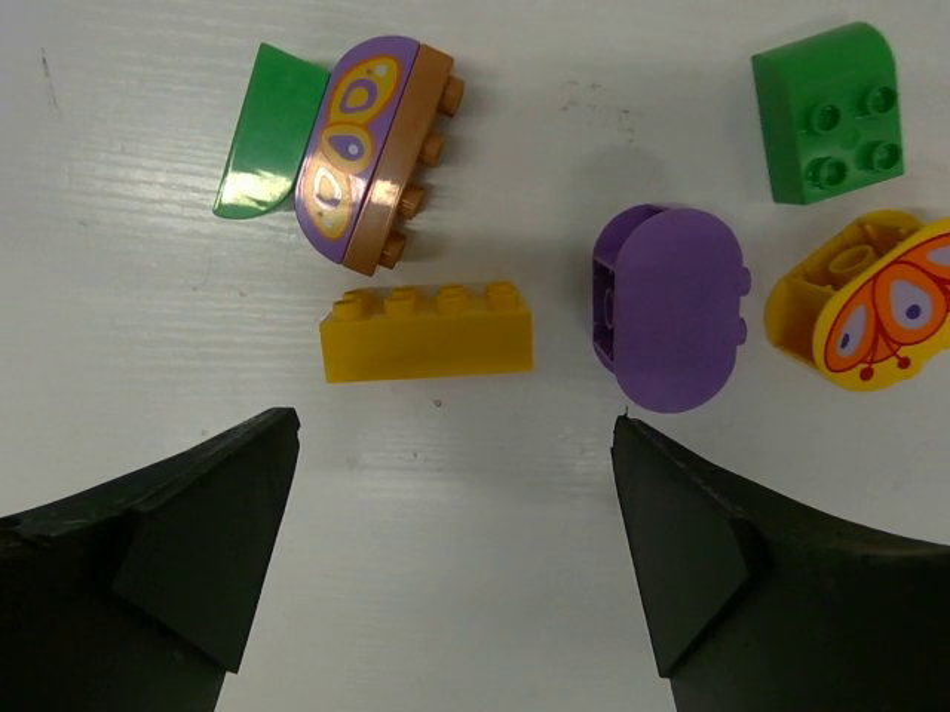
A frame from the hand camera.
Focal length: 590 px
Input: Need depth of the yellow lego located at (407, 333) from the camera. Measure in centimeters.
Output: 17.5 centimeters
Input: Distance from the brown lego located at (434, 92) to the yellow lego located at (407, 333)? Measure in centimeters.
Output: 6.7 centimeters
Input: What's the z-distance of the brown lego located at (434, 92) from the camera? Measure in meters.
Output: 0.155 meters
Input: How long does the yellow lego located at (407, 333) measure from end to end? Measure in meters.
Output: 0.063 meters
